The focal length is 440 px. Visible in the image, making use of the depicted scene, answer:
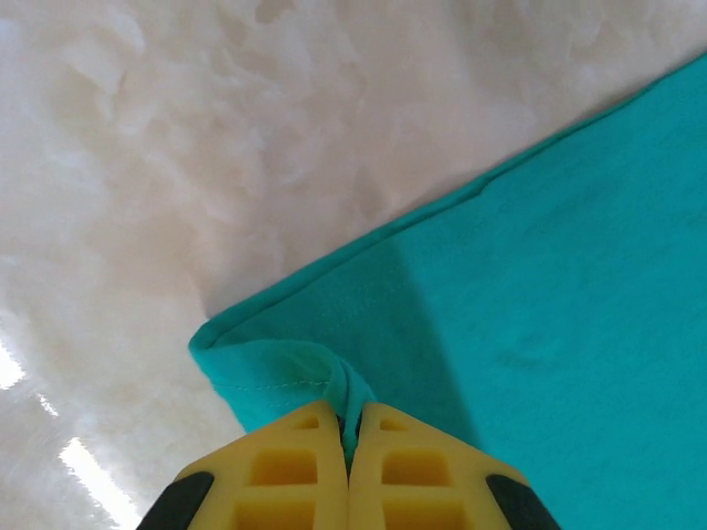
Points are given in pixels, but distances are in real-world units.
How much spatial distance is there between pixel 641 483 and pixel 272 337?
17.8 centimetres

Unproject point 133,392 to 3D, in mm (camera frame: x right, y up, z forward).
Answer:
(-69, -40, 140)

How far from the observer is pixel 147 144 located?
13.2 cm

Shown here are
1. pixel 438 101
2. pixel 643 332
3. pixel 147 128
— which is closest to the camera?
pixel 147 128

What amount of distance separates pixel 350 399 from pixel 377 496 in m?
0.031

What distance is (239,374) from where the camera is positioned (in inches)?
5.49

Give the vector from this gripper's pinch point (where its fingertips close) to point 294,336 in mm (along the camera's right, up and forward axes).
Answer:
(-18, 12, 53)

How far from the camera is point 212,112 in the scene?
135 millimetres

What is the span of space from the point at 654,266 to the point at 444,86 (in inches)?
4.45

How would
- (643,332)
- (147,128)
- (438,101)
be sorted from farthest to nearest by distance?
(643,332)
(438,101)
(147,128)

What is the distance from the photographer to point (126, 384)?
0.139 m

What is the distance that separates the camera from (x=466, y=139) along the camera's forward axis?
0.513 ft

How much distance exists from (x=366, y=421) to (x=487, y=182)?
0.359ft

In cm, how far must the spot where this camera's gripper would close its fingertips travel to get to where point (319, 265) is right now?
6.6

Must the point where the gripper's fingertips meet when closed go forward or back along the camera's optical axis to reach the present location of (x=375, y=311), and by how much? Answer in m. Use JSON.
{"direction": "forward", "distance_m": 0.060}

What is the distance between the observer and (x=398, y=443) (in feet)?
0.241

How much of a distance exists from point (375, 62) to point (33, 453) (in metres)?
0.167

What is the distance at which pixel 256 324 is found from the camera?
0.144 m

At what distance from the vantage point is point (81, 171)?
12.8 centimetres

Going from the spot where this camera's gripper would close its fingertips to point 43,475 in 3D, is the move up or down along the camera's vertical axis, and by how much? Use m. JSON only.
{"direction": "down", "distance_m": 0.032}

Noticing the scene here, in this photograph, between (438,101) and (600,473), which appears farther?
(600,473)

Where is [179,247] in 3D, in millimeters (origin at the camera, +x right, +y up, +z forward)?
(-53, 7, 138)

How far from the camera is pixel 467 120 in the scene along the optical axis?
0.156m

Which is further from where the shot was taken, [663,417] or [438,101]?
[663,417]

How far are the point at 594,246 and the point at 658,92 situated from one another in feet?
0.217

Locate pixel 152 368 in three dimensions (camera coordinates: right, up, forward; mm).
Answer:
(-63, -32, 141)
